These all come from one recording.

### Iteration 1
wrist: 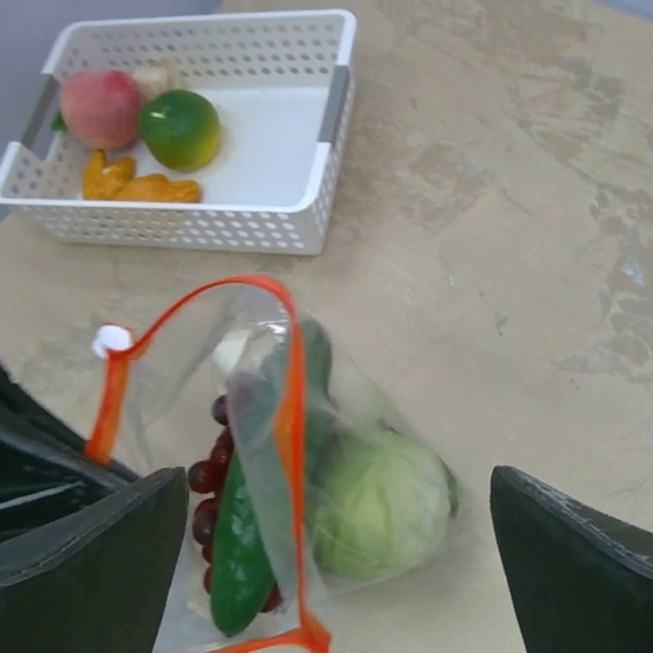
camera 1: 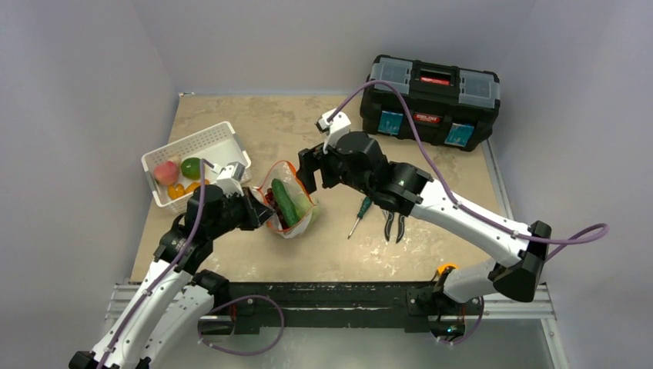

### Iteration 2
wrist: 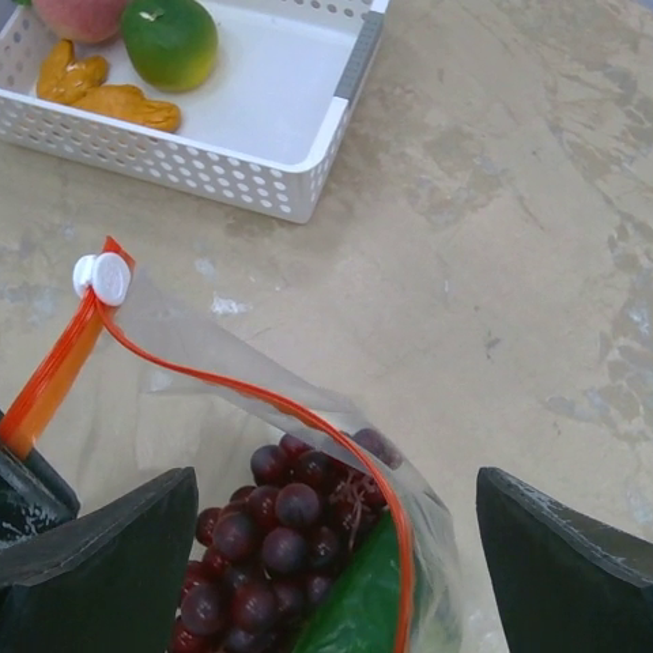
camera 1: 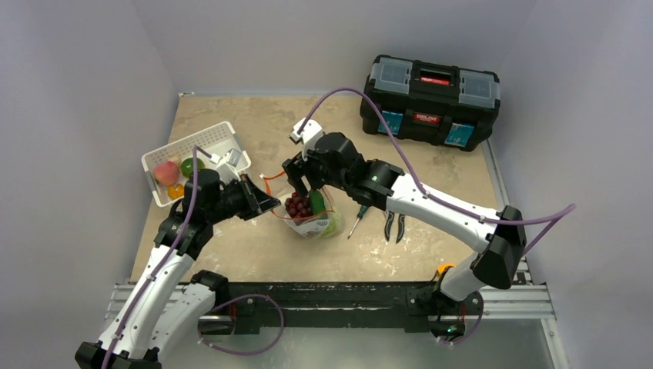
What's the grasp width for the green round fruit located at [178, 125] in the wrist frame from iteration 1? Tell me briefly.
72 millimetres, roughly.
